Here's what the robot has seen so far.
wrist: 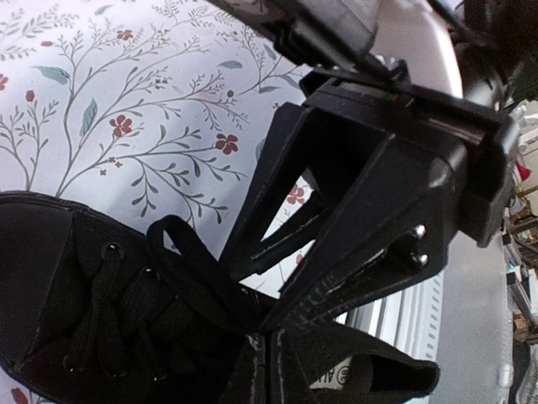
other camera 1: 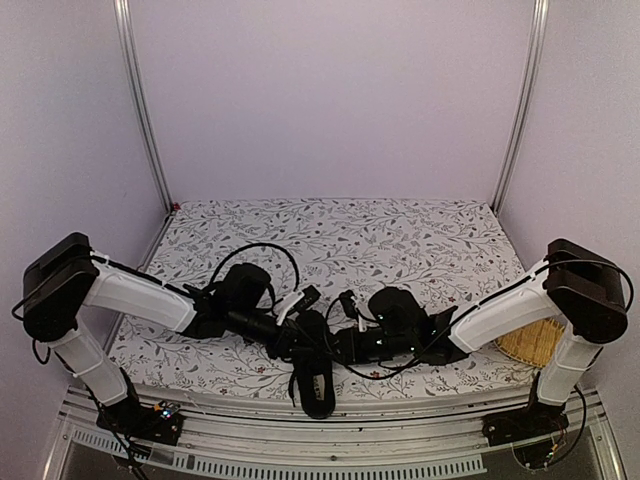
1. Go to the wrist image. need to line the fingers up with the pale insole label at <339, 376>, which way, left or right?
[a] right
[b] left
[a] right
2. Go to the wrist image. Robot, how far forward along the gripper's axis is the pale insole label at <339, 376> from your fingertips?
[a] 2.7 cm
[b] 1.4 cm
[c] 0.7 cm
[a] 2.7 cm
